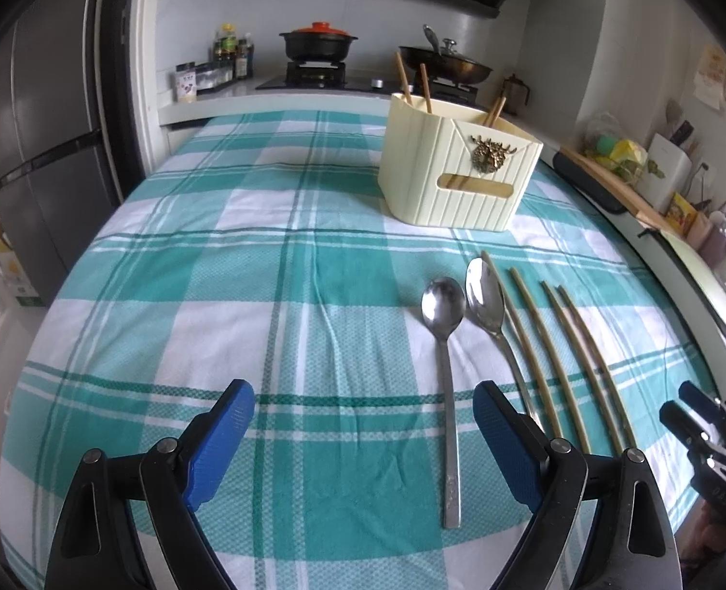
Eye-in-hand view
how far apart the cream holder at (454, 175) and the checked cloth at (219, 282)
24.4 centimetres.
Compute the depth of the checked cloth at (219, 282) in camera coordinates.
22.5 centimetres.
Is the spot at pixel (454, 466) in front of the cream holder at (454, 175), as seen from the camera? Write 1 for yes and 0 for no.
1
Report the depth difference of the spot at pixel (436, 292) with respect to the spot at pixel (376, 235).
-7.0 centimetres.
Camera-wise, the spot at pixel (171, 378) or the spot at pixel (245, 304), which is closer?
The spot at pixel (171, 378).
